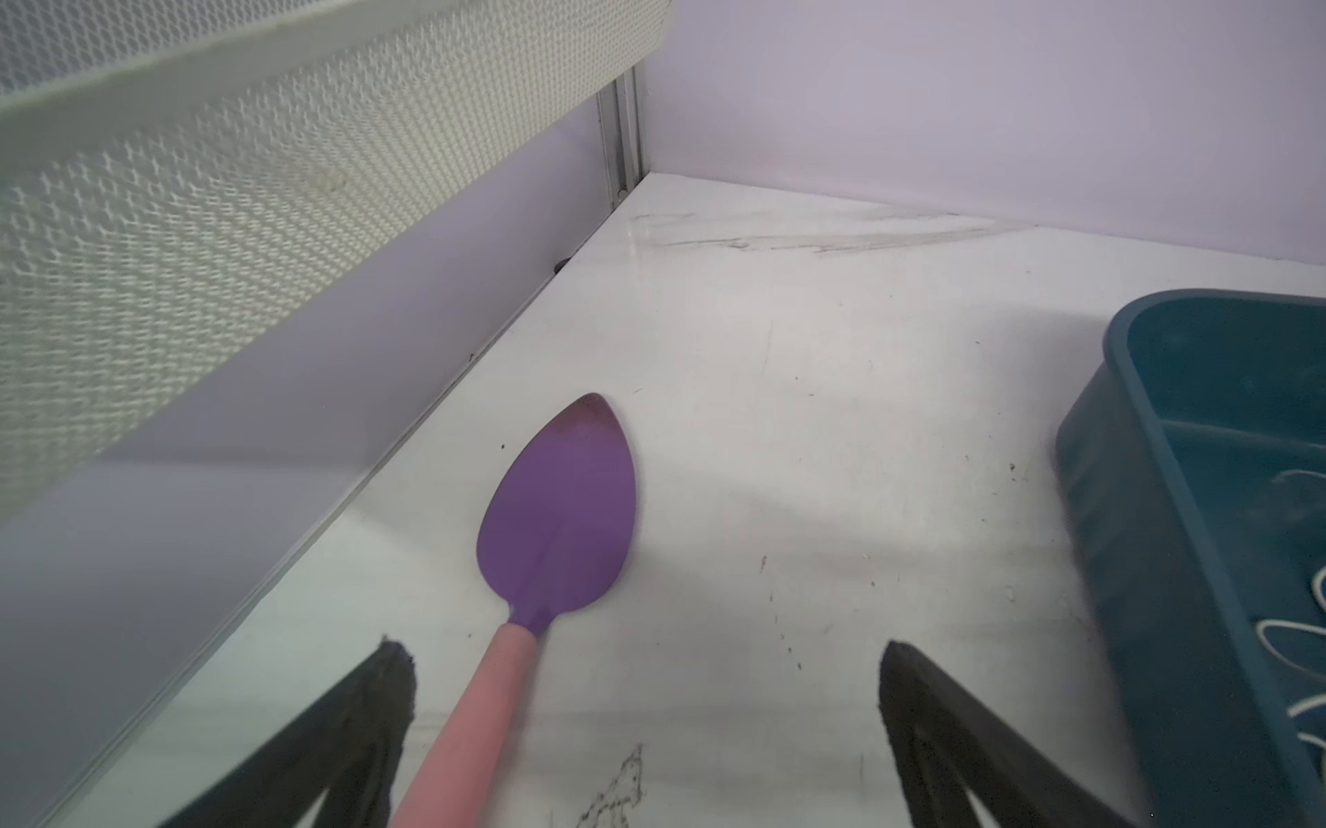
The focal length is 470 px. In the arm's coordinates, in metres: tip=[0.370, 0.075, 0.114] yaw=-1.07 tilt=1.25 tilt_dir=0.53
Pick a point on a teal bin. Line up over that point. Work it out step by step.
Teal bin: pixel (1119, 502)
Spot straight below the gripper: (672, 769)
Gap right in the image ~ 0.159 m
Gap up in the image ~ 0.059 m
Image right, in the arm's axes = (cos(yaw), sin(yaw)) = (cos(-1.07), sin(-1.07)) = (0.480, -0.877)
Image up, in the arm's axes = (-sin(yaw), cos(yaw)) = (0.877, 0.480)
Move = gap right * image right + gap up * image up = 0.159 * (0.480, -0.877) + 0.059 * (0.877, 0.480) = (0.128, -0.111) m
Target = tip + move = (0.370, 0.075) + (0.128, -0.111) = (0.498, -0.036) m
Length of the move = sqrt(0.128**2 + (-0.111)**2) = 0.169 m
Lined up before the move (within 0.02 m)? 0.169 >= 0.02, so no
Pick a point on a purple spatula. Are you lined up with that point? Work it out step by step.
Purple spatula: pixel (560, 516)
Spot straight below the gripper: (672, 769)
Gap right in the image ~ -0.047 m
Gap up in the image ~ 0.089 m
Image right, in the arm's axes = (cos(yaw), sin(yaw)) = (cos(-1.07), sin(-1.07)) = (0.480, -0.877)
Image up, in the arm's axes = (-sin(yaw), cos(yaw)) = (0.877, 0.480)
Move = gap right * image right + gap up * image up = -0.047 * (0.480, -0.877) + 0.089 * (0.877, 0.480) = (0.055, 0.084) m
Target = tip + move = (0.370, 0.075) + (0.055, 0.084) = (0.425, 0.159) m
Length of the move = sqrt(0.055**2 + 0.084**2) = 0.100 m
Lined up (within 0.02 m)? 0.100 >= 0.02, so no
